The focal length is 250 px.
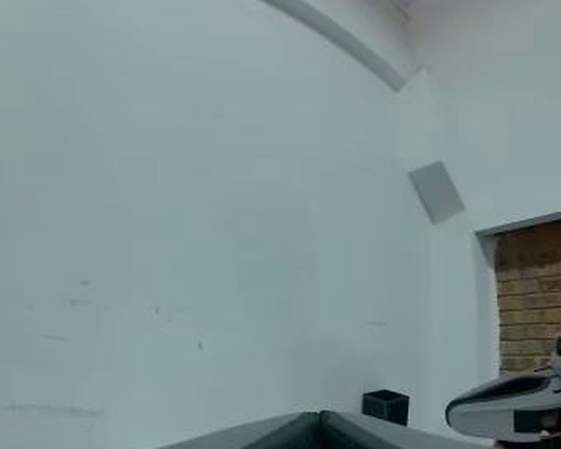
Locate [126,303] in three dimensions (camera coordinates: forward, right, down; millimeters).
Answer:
(400, -269, 122)

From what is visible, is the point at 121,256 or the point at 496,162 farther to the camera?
the point at 496,162

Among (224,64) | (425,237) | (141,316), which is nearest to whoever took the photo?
(141,316)

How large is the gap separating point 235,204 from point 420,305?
0.695 meters

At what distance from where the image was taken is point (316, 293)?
58.3 cm

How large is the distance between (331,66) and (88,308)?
108.7 cm

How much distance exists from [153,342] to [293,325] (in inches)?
11.23

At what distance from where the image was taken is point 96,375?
33.2 cm

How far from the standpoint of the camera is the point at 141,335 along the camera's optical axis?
391 mm

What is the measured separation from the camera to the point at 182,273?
46.3cm

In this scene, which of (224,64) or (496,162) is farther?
(496,162)

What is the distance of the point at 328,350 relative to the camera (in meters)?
0.541

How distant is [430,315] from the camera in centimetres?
78.0

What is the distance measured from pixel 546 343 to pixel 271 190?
1106 mm

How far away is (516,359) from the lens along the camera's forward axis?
630mm

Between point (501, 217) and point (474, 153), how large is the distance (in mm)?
338

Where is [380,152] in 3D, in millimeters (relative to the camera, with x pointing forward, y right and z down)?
(929, 366, -286)

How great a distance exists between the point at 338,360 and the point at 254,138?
1.942 ft

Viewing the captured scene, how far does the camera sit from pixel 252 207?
58.3cm

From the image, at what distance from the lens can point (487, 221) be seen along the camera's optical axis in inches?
32.37

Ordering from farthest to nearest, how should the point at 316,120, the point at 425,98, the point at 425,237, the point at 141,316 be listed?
the point at 425,98
the point at 425,237
the point at 316,120
the point at 141,316

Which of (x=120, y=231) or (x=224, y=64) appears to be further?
(x=224, y=64)

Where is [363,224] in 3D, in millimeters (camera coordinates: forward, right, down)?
(747, 249, -6)
